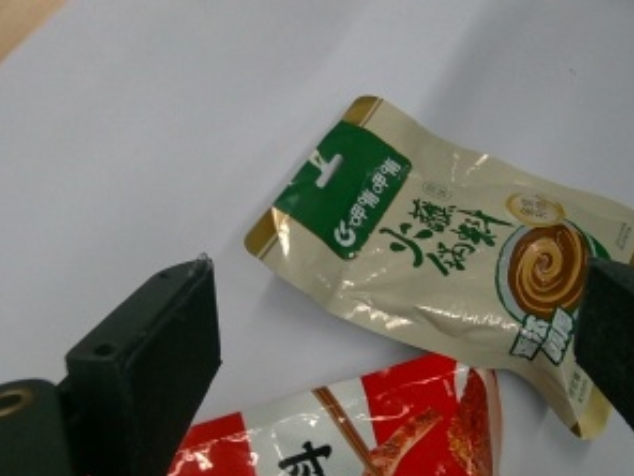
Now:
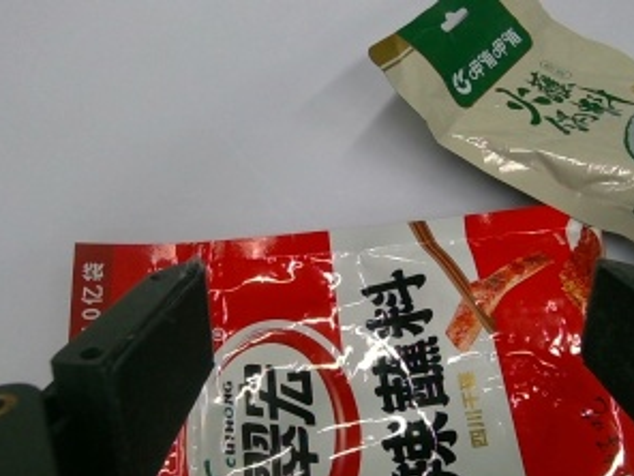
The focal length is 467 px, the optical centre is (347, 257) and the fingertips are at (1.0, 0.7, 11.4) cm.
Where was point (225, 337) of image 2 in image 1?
out of view
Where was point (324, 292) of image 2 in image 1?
[245, 474]
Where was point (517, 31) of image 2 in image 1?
[395, 158]
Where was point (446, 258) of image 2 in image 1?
[348, 425]
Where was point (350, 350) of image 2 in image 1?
out of view
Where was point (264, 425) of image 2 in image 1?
out of view
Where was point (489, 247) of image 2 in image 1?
[387, 403]
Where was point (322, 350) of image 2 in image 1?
out of view
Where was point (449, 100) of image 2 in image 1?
[333, 259]
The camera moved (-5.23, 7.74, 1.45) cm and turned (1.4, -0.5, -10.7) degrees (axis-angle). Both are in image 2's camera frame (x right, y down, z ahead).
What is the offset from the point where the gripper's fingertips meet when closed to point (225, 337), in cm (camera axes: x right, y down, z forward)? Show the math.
Match in image 1: out of view, so can't triangulate
Depth ≈ 18.4 cm
Right of the camera = (x - centre x) · depth / focal length = (225 - 347) · 18.4 / 467 = -4.8 cm
Down from the camera = (y - centre y) · depth / focal length = (337 - 257) · 18.4 / 467 = 3.2 cm
From the fingertips = (right, down, depth) - fingertips = (-4.8, 3.2, 18.4) - (1.0, 0.7, 11.4) = (-5.8, 2.5, 7.0) cm
If I closed now, would that point be between the fingertips? no
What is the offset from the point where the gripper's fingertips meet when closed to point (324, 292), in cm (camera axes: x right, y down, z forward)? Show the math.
Match in image 1: (245, 474)
Lens distortion: small
Without the rotation = (245, 474) rotated by (-1.4, 0.5, 10.7) degrees = (208, 465)
Shift in y = 465 - 292 = 173 px
Pixels from centre = 465 - 257 = 208 px
Depth = (focal length · move down - pixels from centre · move ahead) / shift = (467 · 7.74 - 208 · 1.45) / 173 = (3614.58 - 301.6) / 173 = 3312.98 / 173 = 19.2 cm
Right of the camera = (x - centre x) · depth / focal length = (324 - 347) · 19.2 / 467 = -0.9 cm
Down from the camera = (y - centre y) · depth / focal length = (292 - 257) · 19.2 / 467 = 1.4 cm
From the fingertips = (right, down, depth) - fingertips = (-0.9, 1.4, 19.2) - (1.0, 0.7, 11.4) = (-1.9, 0.7, 7.8) cm
If I closed now, would that point be between the fingertips? no
